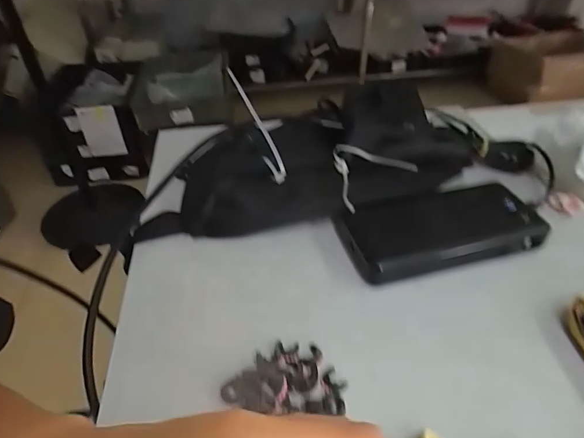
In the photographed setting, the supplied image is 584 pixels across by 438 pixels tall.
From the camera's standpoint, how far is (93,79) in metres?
1.94

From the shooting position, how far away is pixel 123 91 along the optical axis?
1892 millimetres

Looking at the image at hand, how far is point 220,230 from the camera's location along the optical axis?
339 mm

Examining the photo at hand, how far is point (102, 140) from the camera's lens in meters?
1.59

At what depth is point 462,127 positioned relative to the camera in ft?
1.35

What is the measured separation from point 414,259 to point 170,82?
68.07 inches

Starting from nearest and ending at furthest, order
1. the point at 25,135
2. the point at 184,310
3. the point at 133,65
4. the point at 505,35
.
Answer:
the point at 184,310 < the point at 25,135 < the point at 133,65 < the point at 505,35

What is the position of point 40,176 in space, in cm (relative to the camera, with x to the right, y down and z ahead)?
(-106.6, -17.9, 162.7)

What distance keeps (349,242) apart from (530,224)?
0.14 metres

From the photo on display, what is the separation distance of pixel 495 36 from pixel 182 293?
2802 mm

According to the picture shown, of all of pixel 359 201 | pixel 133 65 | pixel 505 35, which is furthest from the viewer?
pixel 505 35

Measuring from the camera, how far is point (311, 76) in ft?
7.49

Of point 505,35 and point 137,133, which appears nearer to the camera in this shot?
point 137,133

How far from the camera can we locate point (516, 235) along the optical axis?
1.028 feet

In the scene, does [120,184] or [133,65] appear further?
[133,65]

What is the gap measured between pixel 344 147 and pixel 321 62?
2094mm

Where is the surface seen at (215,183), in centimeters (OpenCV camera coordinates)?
(-6.6, -3.1, 33.3)

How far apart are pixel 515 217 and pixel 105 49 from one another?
2252 mm

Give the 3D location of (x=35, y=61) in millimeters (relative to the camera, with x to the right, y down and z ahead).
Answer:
(-747, -457, 1111)

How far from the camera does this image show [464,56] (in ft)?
8.21

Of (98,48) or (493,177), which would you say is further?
(98,48)

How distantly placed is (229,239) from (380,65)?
2.42 metres

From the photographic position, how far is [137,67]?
1938mm
